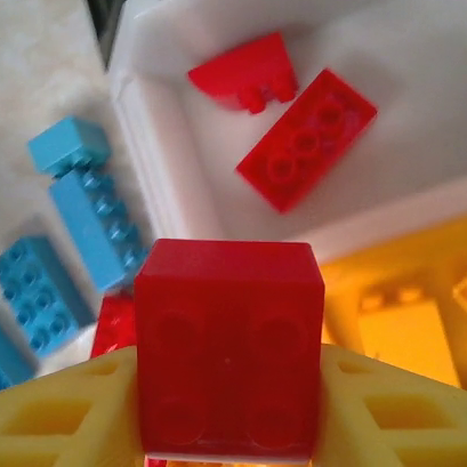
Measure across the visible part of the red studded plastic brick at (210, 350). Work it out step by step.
Physical size ≈ 3.1 cm
Opposite edges: (137, 348), (319, 354)
Size in pixels = sqrt((319 - 137)^2 + (354 - 348)^2) = 182 px
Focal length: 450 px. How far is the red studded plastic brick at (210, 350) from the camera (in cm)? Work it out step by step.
Depth = focal length * physical size / size in pixels = 450 * 3.1 / 182 = 7.7 cm
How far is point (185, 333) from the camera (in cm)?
7.7
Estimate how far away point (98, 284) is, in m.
0.226
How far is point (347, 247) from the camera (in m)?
0.148
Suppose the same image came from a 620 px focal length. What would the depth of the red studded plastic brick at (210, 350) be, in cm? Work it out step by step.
Depth = focal length * physical size / size in pixels = 620 * 3.1 / 182 = 10.6 cm
